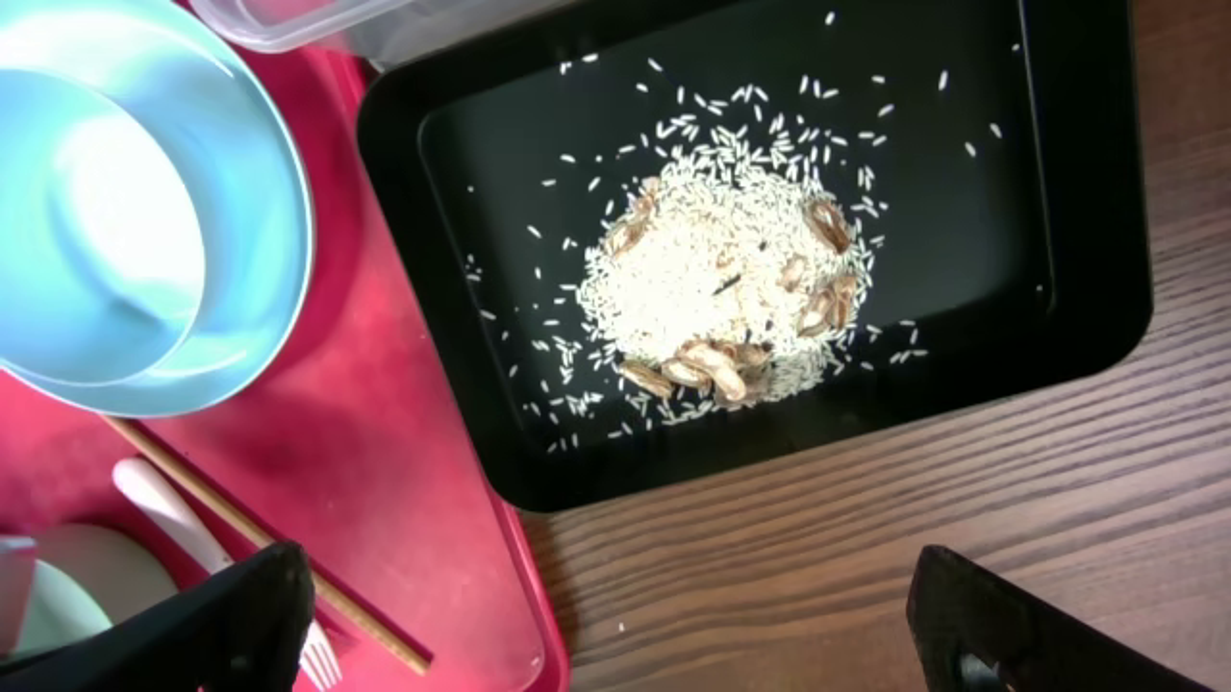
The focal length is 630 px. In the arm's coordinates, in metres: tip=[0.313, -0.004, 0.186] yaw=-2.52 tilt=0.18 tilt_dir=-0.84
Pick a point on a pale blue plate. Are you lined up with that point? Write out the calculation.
Pale blue plate: at (129, 47)
Spot straight below the gripper: (620, 315)
Error right in the image ≈ -0.199 m
Error up in the image ≈ 0.112 m
Image right, in the arm's axes = (cos(yaw), sin(yaw)) = (cos(-2.52), sin(-2.52)) = (-0.813, -0.582)
Image up, in the arm's axes = (-sin(yaw), cos(yaw)) = (0.582, -0.813)
Move = error right × image right + error up × image up = -0.199 × (-0.813, -0.582) + 0.112 × (0.582, -0.813) = (0.227, 0.025) m
Goal = tip + move = (0.313, -0.004) + (0.227, 0.025) = (0.540, 0.021) m
Distance to move = √(0.227² + 0.025²) = 0.228 m
Lined up (within 0.02 m)? 0.228 ≥ 0.02, so no
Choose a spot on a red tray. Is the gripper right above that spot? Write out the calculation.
Red tray: at (335, 450)
Spot straight below the gripper: (620, 315)
Error right in the image ≈ -0.140 m
Error up in the image ≈ -0.070 m
Image right, in the arm's axes = (cos(yaw), sin(yaw)) = (cos(-2.52), sin(-2.52)) = (-0.813, -0.582)
Image up, in the arm's axes = (-sin(yaw), cos(yaw)) = (0.582, -0.813)
Move = error right × image right + error up × image up = -0.140 × (-0.813, -0.582) + (-0.070) × (0.582, -0.813) = (0.073, 0.138) m
Goal = tip + move = (0.313, -0.004) + (0.073, 0.138) = (0.386, 0.134) m
Distance to move = √(0.073² + 0.138²) = 0.156 m
Lined up (within 0.02 m)? 0.156 ≥ 0.02, so no
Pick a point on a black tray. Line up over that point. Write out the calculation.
Black tray: at (1014, 256)
Spot straight below the gripper: (620, 315)
Error right in the image ≈ 0.170 m
Error up in the image ≈ 0.028 m
Image right, in the arm's axes = (cos(yaw), sin(yaw)) = (cos(-2.52), sin(-2.52)) = (-0.813, -0.582)
Image up, in the arm's axes = (-sin(yaw), cos(yaw)) = (0.582, -0.813)
Move = error right × image right + error up × image up = 0.170 × (-0.813, -0.582) + 0.028 × (0.582, -0.813) = (-0.122, -0.122) m
Goal = tip + move = (0.313, -0.004) + (-0.122, -0.122) = (0.191, -0.126) m
Distance to move = √((-0.122)² + (-0.122)²) = 0.173 m
Lined up before the move (within 0.02 m)? 0.173 ≥ 0.02, so no
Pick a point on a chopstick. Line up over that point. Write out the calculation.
Chopstick: at (150, 448)
Spot straight below the gripper: (620, 315)
Error right in the image ≈ -0.232 m
Error up in the image ≈ -0.070 m
Image right, in the arm's axes = (cos(yaw), sin(yaw)) = (cos(-2.52), sin(-2.52)) = (-0.813, -0.582)
Image up, in the arm's axes = (-sin(yaw), cos(yaw)) = (0.582, -0.813)
Move = error right × image right + error up × image up = -0.232 × (-0.813, -0.582) + (-0.070) × (0.582, -0.813) = (0.148, 0.192) m
Goal = tip + move = (0.313, -0.004) + (0.148, 0.192) = (0.461, 0.188) m
Distance to move = √(0.148² + 0.192²) = 0.242 m
Lined up before the move (within 0.02 m)? 0.242 ≥ 0.02, so no
